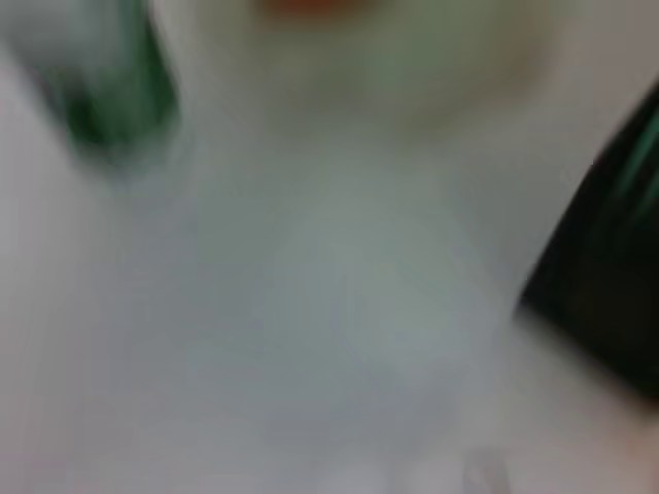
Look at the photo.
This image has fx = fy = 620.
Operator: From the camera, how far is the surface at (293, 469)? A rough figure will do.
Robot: It's about 10 in away.
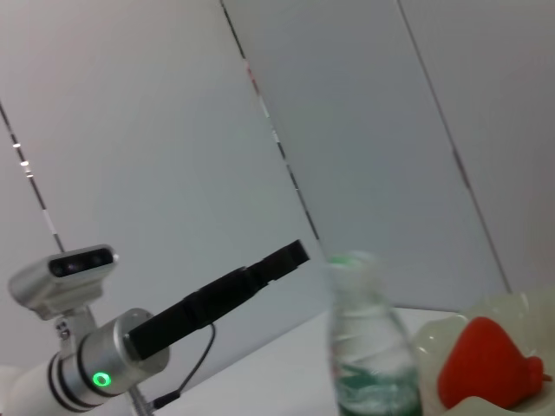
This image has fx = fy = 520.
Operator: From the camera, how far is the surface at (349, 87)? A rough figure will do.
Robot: It's about 28 in away.
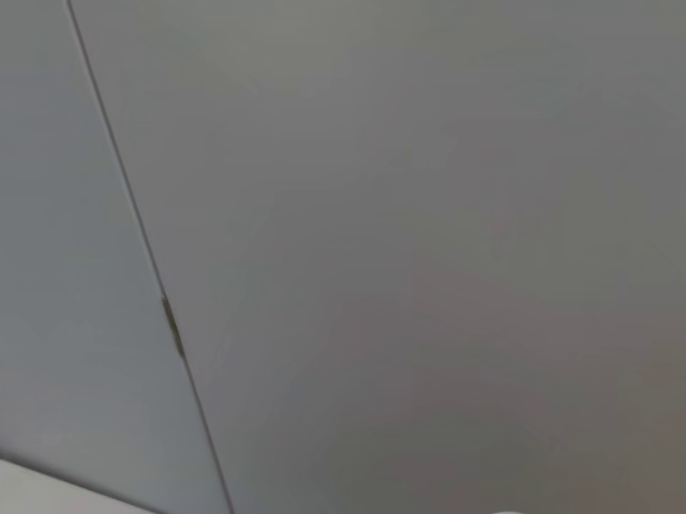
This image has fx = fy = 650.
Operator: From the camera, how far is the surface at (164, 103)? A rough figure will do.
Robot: It's about 15 in away.
